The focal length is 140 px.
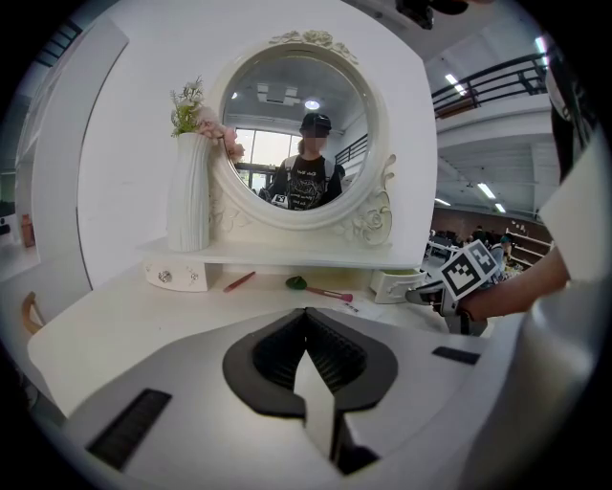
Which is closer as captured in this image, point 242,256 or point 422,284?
point 242,256

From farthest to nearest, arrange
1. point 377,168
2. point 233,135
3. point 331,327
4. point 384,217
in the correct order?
1. point 384,217
2. point 377,168
3. point 233,135
4. point 331,327

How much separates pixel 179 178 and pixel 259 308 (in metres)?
0.294

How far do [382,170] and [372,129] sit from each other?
14.2cm

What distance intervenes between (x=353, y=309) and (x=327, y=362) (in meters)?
0.236

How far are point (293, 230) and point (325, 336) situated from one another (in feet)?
1.070

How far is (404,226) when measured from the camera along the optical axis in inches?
18.79

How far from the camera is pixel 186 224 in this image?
23.1cm

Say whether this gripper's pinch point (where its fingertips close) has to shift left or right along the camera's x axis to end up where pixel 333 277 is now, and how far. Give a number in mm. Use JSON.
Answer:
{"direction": "right", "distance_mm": 77}

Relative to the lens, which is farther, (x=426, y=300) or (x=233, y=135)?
(x=233, y=135)

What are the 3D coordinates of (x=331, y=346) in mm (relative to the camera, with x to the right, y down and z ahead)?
(16, 63, 74)

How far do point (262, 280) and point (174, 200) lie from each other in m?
0.271

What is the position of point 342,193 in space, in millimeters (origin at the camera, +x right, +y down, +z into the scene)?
(109, -138, 396)

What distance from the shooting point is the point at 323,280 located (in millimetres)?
399

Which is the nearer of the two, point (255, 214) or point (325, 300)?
point (325, 300)

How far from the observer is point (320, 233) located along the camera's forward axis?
1.345 ft

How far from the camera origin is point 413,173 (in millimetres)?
442

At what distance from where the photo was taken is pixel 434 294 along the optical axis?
0.212 m

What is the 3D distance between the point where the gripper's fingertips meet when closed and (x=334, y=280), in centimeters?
30.8

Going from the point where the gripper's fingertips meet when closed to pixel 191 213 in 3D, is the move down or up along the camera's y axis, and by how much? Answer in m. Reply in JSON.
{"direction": "up", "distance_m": 0.107}

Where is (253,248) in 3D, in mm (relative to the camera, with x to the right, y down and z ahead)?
(-122, 16, 332)

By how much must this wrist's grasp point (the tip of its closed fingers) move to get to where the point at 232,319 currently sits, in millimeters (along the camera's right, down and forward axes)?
(-135, 84, 111)

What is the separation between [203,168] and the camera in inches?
9.23

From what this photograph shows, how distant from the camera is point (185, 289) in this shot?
25.1 centimetres

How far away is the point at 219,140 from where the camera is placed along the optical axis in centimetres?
26.7

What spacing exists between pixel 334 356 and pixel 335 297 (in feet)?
0.875

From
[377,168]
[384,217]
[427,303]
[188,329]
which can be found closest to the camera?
[188,329]
